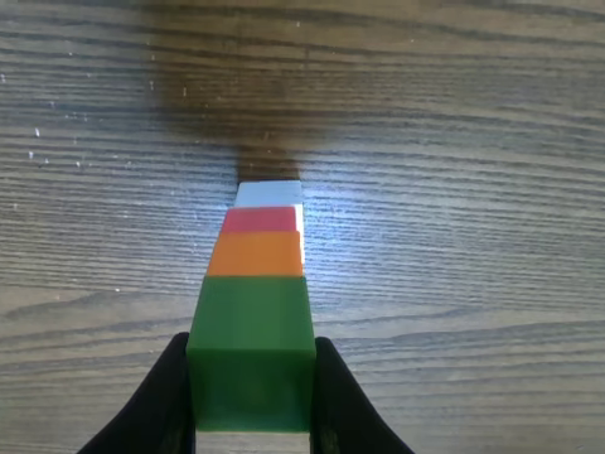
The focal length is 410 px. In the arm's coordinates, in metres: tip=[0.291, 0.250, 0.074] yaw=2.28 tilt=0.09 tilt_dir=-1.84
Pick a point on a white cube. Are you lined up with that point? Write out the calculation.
White cube: pixel (271, 193)
Going straight down, the gripper lands at: (259, 358)
Error right in the image ≈ 0.000 m
Error up in the image ≈ 0.015 m
Image right, in the arm's axes = (cos(yaw), sin(yaw)) = (cos(2.28), sin(2.28)) = (-0.651, 0.759)
Image up, in the arm's axes = (-sin(yaw), cos(yaw)) = (-0.759, -0.651)
Move = error right · image right + error up · image up = 0.000 · (-0.651, 0.759) + 0.015 · (-0.759, -0.651) = (-0.011, -0.010) m
New position = tip + move = (0.291, 0.250) + (-0.011, -0.010) = (0.280, 0.240) m
Distance to move = √((-0.011)² + (-0.010)²) = 0.015 m
Lined up (within 0.02 m)? 0.015 < 0.02, so yes
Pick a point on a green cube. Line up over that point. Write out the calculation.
Green cube: pixel (250, 317)
Going straight down, the gripper lands at: (259, 358)
Error right in the image ≈ -0.002 m
Error up in the image ≈ 0.013 m
Image right, in the arm's axes = (cos(yaw), sin(yaw)) = (cos(2.28), sin(2.28)) = (-0.651, 0.759)
Image up, in the arm's axes = (-sin(yaw), cos(yaw)) = (-0.759, -0.651)
Move = error right · image right + error up · image up = -0.002 · (-0.651, 0.759) + 0.013 · (-0.759, -0.651) = (-0.009, -0.010) m
New position = tip + move = (0.291, 0.250) + (-0.009, -0.010) = (0.282, 0.240) m
Distance to move = √((-0.009)² + (-0.010)²) = 0.013 m
Lined up before the move (within 0.02 m)? 0.013 < 0.02, so yes
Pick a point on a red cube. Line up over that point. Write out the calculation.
Red cube: pixel (262, 220)
Going straight down, the gripper lands at: (259, 358)
Error right in the image ≈ -0.002 m
Error up in the image ≈ 0.016 m
Image right, in the arm's axes = (cos(yaw), sin(yaw)) = (cos(2.28), sin(2.28)) = (-0.651, 0.759)
Image up, in the arm's axes = (-sin(yaw), cos(yaw)) = (-0.759, -0.651)
Move = error right · image right + error up · image up = -0.002 · (-0.651, 0.759) + 0.016 · (-0.759, -0.651) = (-0.011, -0.012) m
New position = tip + move = (0.291, 0.250) + (-0.011, -0.012) = (0.280, 0.238) m
Distance to move = √((-0.011)² + (-0.012)²) = 0.016 m
Lined up before the move (within 0.02 m)? 0.016 < 0.02, so yes
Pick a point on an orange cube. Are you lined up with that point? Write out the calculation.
Orange cube: pixel (256, 254)
Going straight down, the gripper lands at: (259, 358)
Error right in the image ≈ -0.003 m
Error up in the image ≈ 0.015 m
Image right, in the arm's axes = (cos(yaw), sin(yaw)) = (cos(2.28), sin(2.28)) = (-0.651, 0.759)
Image up, in the arm's axes = (-sin(yaw), cos(yaw)) = (-0.759, -0.651)
Move = error right · image right + error up · image up = -0.003 · (-0.651, 0.759) + 0.015 · (-0.759, -0.651) = (-0.009, -0.012) m
New position = tip + move = (0.291, 0.250) + (-0.009, -0.012) = (0.282, 0.238) m
Distance to move = √((-0.009)² + (-0.012)²) = 0.015 m
Lined up (within 0.02 m)? 0.015 < 0.02, so yes
